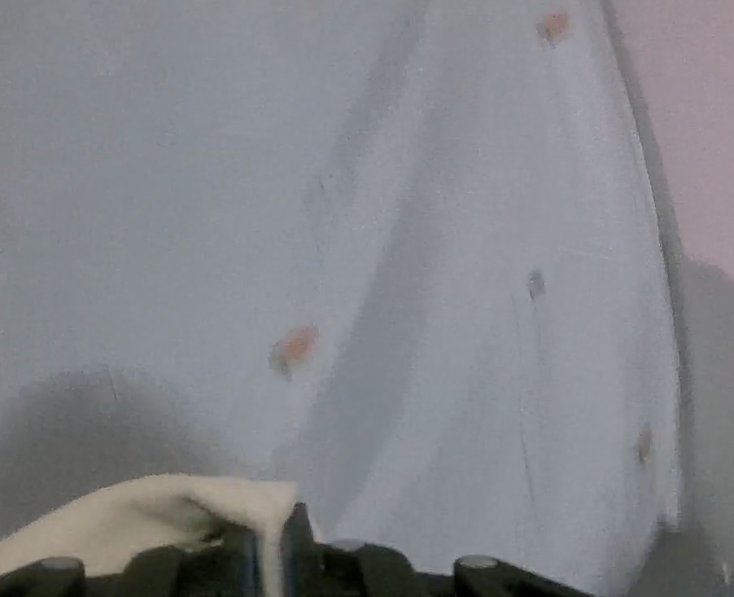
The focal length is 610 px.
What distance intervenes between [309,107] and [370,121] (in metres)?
0.075

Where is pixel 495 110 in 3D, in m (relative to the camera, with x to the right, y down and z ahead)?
(0.164, -0.234, 0.722)

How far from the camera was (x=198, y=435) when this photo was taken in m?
0.673

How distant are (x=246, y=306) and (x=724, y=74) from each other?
2.105ft

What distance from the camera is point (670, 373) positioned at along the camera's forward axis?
75.6 centimetres

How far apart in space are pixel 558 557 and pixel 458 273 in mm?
385

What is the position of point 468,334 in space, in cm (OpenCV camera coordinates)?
(12.0, 4.0, 71.3)

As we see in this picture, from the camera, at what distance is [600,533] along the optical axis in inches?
28.25

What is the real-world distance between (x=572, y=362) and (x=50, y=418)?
65.2cm

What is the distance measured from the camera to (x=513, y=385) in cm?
71.8

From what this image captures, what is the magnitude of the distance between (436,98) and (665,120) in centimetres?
31.3

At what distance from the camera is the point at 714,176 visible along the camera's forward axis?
0.653 meters

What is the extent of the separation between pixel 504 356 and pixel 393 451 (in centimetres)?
17.5

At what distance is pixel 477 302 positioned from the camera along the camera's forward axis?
0.715 metres

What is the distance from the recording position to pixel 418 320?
0.704m

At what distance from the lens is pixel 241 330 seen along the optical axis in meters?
0.682

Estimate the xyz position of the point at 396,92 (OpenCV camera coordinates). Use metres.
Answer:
(0.041, -0.250, 0.711)

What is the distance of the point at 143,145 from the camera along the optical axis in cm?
69.3
